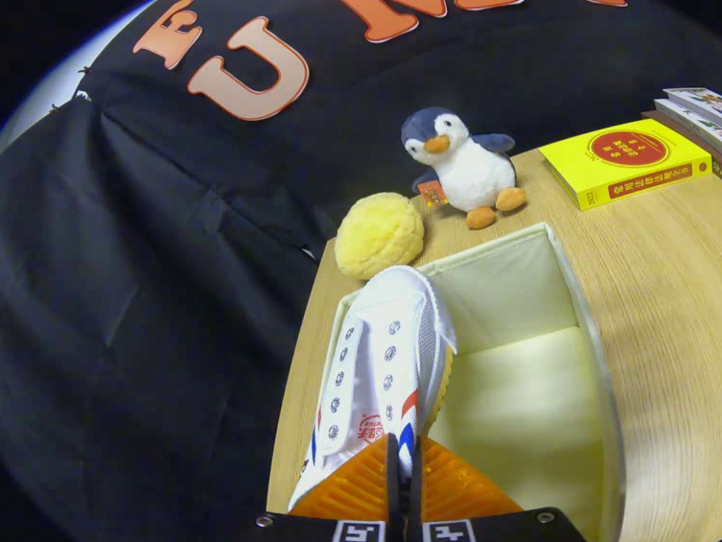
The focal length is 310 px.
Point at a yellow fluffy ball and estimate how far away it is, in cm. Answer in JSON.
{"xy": [380, 235], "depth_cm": 45.7}
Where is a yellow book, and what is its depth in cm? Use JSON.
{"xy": [625, 161], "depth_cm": 32.6}
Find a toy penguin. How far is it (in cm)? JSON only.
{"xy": [462, 169], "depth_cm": 41.2}
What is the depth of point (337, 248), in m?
0.501
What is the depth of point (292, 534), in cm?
5.9
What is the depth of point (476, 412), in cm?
30.2
